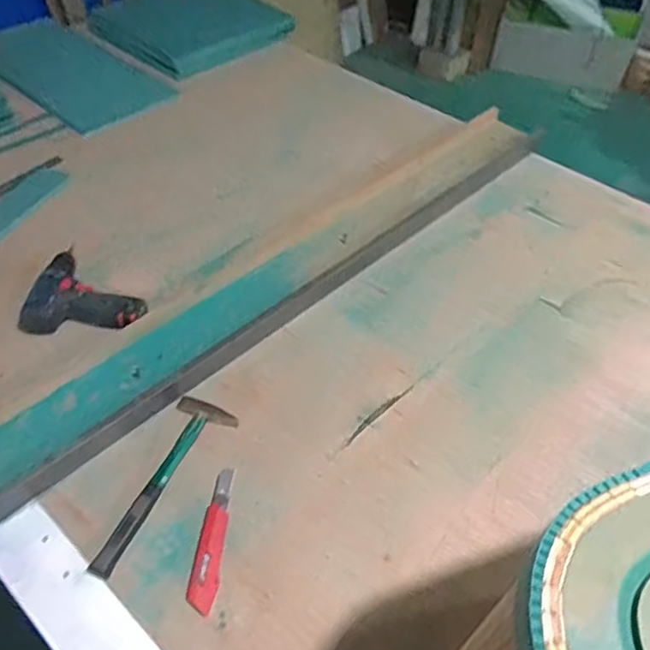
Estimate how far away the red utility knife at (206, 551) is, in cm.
74.5
